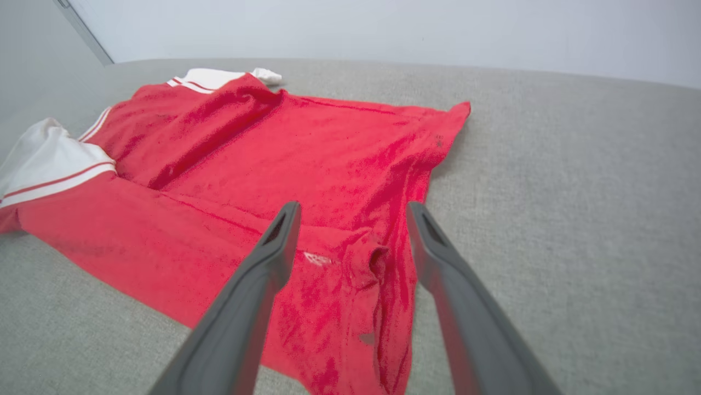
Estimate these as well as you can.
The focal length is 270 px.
Give the depth of point [618, 298] relative to the camera. Reply in plain English.
It's about 14.2 cm away.
distance point [198, 109] and point [196, 300]
Reply in plain English.
Estimated: 19.2 cm.
Measure the straight-line distance from point [618, 298] to point [631, 140]. Reply in plain English.
Approximately 15.5 cm.
Along the viewing direction, how far away is point [196, 300]? Reply in plain English.
Estimated at 16.7 cm.
need distance point [132, 362] to point [68, 113]
Reply in plain English.
Close to 42.0 cm.
Is point [198, 109] more distant from the camera than 40 cm? Reply YES or NO.
NO
Which sits in front relative to the camera, point [68, 113] or point [312, 169]? Reply in plain English.
It looks like point [312, 169] is nearer.
As seen in the photo, which lies farther from the camera: point [631, 140] or point [132, 362]? Reply in plain English.
It would be point [631, 140].
